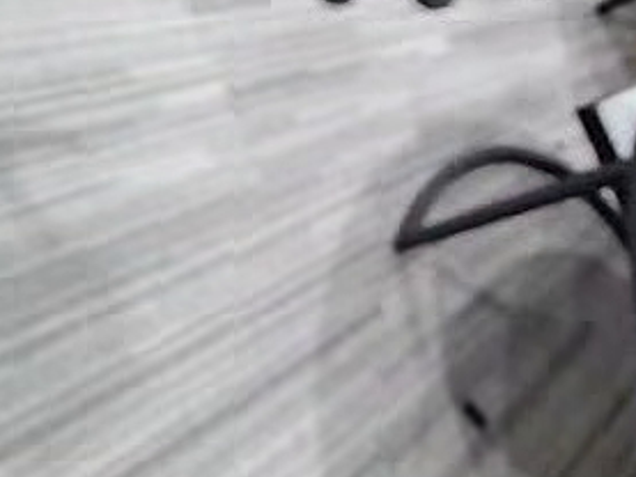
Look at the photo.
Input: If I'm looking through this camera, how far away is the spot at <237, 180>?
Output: 71.7 centimeters.
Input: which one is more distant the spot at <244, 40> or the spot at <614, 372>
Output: The spot at <614, 372>.
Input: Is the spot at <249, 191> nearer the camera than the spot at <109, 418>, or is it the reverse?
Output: The spot at <109, 418>.
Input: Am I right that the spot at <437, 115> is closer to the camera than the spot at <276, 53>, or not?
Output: No.
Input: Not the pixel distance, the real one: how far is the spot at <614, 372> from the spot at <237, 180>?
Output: 65.3 centimeters.
